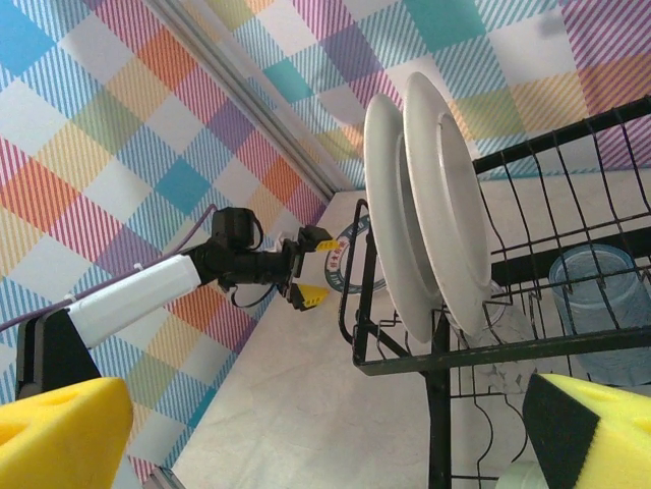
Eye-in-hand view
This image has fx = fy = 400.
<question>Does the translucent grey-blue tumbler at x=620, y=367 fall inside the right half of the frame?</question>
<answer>yes</answer>
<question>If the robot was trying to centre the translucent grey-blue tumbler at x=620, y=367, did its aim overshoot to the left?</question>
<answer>yes</answer>
